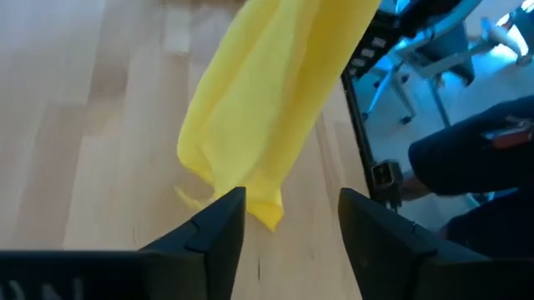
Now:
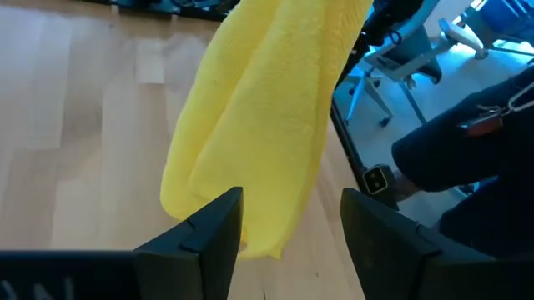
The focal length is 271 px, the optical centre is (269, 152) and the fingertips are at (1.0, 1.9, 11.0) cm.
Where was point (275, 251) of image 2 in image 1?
[270, 221]
